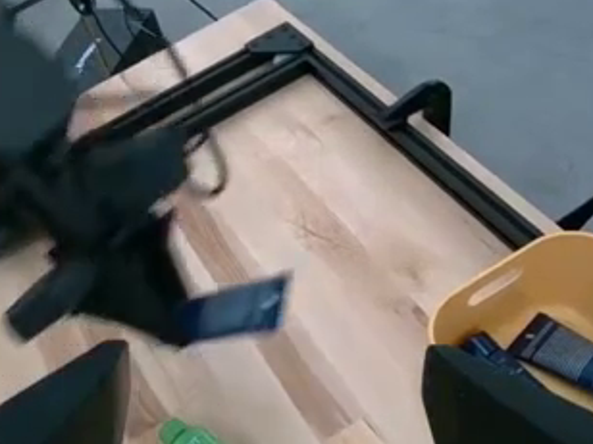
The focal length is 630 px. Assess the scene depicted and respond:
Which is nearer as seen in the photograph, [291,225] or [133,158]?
[133,158]

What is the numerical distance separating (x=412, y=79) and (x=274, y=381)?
5.554 ft

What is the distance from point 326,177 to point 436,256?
14.2cm

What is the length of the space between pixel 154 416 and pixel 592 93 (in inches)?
69.59

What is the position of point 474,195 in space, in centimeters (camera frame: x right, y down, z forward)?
(15.8, -2.3, 59.0)

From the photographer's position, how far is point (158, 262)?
1.365 feet

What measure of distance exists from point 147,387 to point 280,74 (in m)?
0.394

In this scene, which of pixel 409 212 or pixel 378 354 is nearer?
pixel 378 354

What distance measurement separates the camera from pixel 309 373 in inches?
20.16

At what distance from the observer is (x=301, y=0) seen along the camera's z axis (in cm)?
243.0

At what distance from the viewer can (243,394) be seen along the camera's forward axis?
0.508 meters

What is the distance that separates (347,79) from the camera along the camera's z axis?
716mm

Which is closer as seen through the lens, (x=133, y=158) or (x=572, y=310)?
(x=133, y=158)

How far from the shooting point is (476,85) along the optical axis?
6.551 ft

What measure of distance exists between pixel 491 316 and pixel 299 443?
6.89 inches

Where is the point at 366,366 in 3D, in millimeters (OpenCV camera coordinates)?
(55, 117, 510)

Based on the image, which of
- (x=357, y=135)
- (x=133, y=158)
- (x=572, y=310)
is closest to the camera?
(x=133, y=158)

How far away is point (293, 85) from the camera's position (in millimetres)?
745

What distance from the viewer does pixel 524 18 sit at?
2.162m

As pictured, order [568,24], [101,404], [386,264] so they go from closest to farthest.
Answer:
[101,404] → [386,264] → [568,24]

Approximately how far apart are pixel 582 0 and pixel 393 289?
196.9 cm

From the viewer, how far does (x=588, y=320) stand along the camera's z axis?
498 millimetres

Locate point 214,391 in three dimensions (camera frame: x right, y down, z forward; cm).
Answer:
(-6.9, 14.2, 51.4)
